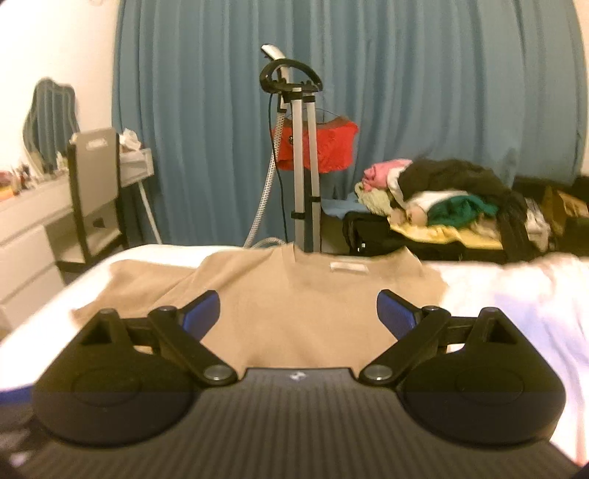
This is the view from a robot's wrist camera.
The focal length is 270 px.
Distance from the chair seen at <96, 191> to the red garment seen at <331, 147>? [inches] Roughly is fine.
Roughly 42 in in a straight line.
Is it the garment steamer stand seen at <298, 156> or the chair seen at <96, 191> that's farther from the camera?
Farther: the chair
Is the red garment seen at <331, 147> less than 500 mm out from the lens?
No
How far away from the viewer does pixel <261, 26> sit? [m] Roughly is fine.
Roughly 1.14 m.
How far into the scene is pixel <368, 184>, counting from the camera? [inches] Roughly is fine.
The camera is 45 in from pixel <368, 184>.
